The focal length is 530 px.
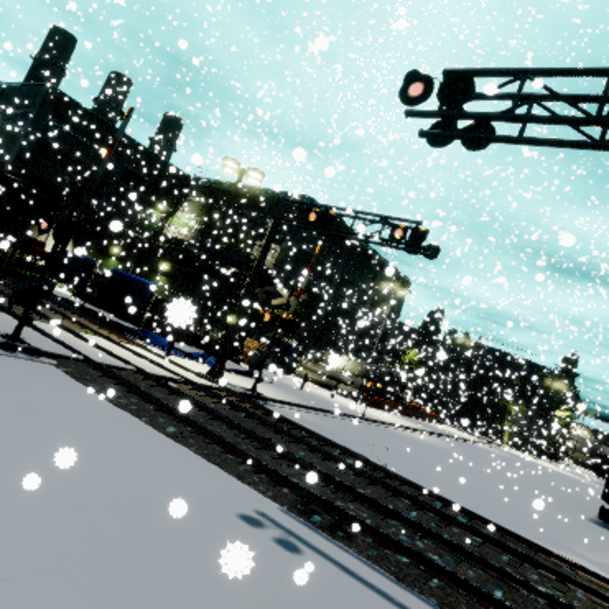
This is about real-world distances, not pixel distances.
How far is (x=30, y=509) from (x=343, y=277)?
4712cm

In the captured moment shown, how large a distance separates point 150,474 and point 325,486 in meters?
5.01

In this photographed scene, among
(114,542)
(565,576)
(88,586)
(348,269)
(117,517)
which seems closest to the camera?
(88,586)

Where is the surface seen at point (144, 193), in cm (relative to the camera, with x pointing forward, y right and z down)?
(5084, -1570, -1098)

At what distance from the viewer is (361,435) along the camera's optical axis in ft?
85.9

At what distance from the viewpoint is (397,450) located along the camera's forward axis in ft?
84.8

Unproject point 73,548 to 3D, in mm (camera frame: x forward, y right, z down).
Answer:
(6134, -2617, 2740)

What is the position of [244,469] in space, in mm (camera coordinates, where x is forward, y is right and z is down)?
(11760, -1320, 3576)

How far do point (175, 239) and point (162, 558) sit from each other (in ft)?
142

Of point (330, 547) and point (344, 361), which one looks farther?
point (344, 361)

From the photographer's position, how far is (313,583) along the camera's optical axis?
7.68 m

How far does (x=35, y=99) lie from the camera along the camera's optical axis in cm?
4202

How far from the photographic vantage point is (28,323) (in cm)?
1513

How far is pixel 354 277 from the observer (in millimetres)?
54923

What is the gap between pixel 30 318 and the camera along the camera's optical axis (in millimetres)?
15125

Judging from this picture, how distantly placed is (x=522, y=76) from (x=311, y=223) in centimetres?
1351

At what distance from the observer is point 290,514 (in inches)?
404

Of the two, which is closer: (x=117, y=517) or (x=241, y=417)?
(x=117, y=517)

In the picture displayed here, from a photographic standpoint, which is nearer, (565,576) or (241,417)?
(565,576)

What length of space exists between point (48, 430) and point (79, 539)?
12.7 ft

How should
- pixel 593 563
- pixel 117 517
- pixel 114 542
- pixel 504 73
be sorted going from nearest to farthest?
1. pixel 114 542
2. pixel 117 517
3. pixel 504 73
4. pixel 593 563

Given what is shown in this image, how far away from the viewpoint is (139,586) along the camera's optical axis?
232 inches

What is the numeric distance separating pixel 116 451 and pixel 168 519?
8.35 ft
